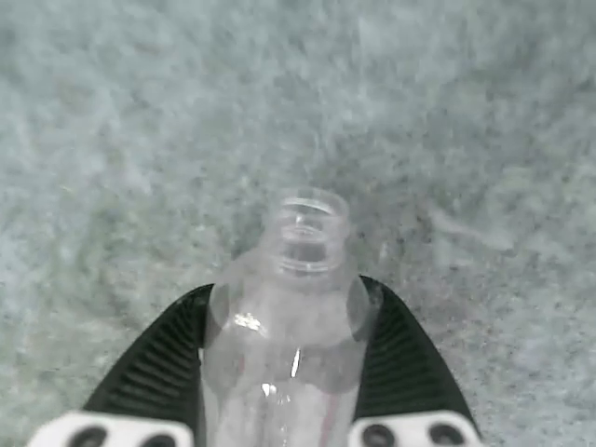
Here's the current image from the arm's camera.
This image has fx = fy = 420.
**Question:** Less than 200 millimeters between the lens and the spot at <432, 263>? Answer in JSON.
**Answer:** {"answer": true}

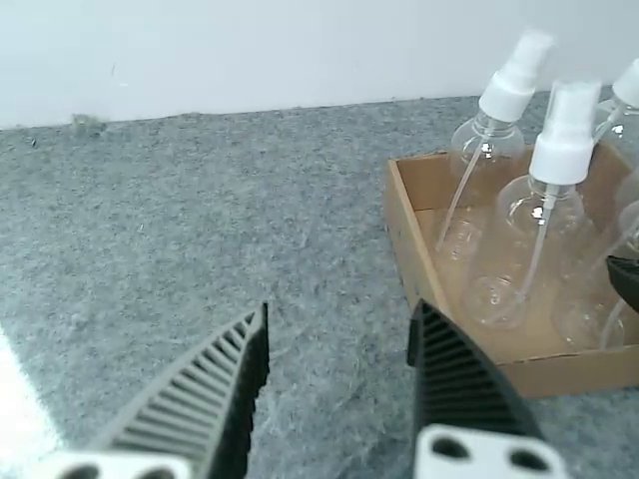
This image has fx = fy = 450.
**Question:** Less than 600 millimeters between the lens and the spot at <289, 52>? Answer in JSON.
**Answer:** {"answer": true}

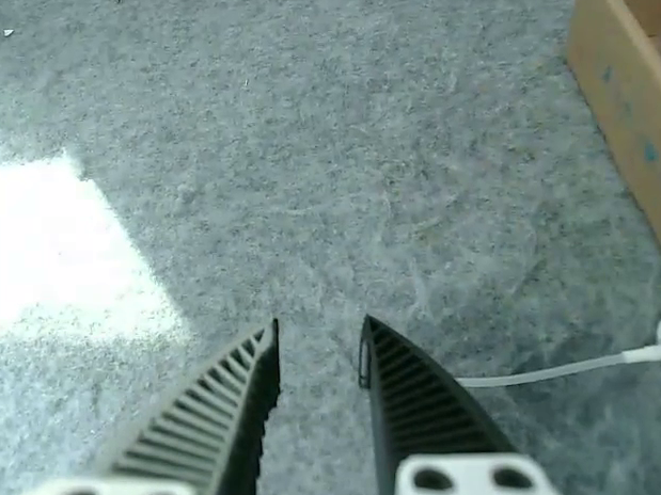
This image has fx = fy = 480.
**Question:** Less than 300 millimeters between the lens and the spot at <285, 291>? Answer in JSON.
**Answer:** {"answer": true}

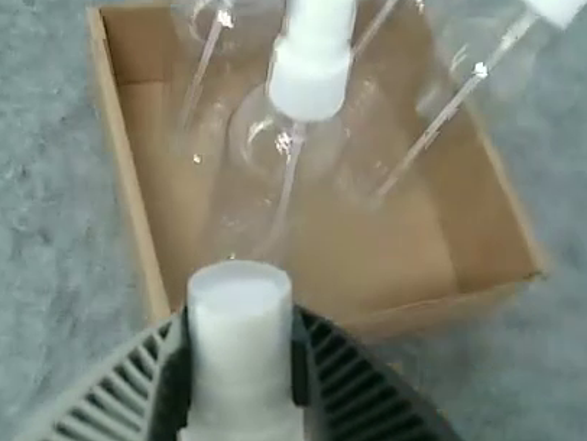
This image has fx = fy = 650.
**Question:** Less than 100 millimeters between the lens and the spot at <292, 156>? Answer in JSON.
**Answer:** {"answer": false}

